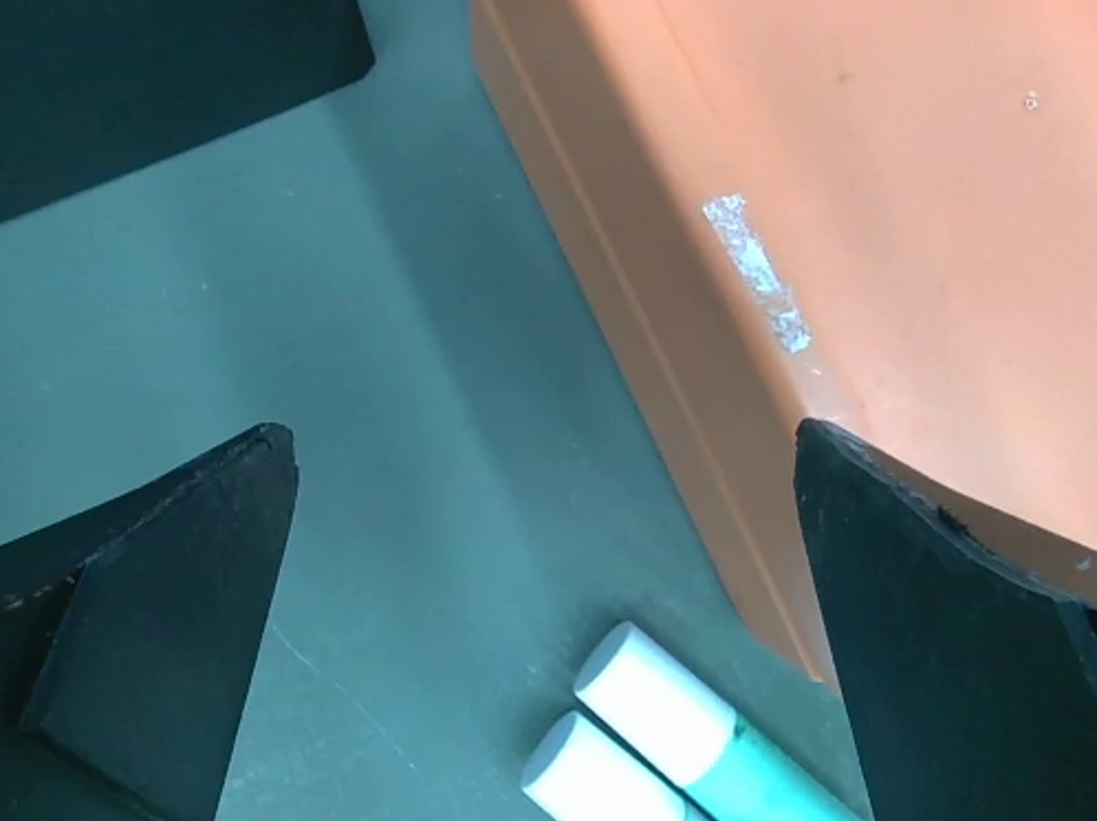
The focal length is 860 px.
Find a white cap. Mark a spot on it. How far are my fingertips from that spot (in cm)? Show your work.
Where the fingertips would meet: at (541, 442), depth ~ 14.9 cm
White cap: at (635, 683), depth ~ 27.5 cm
Forward = object depth - fingertip depth = 27.5 - 14.9 = 12.6 cm
Right of the fingertips ~ 3.1 cm
Down from the fingertips ~ 9.4 cm
Straight-line distance = sqrt(forward**2 + right**2 + down**2) = sqrt(12.6**2 + 3.1**2 + 9.4**2) = 16.0 cm
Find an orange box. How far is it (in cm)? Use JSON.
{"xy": [860, 82], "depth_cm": 18.2}
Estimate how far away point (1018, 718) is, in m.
0.076
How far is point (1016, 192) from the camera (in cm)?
18.1
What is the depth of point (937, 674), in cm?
9.2
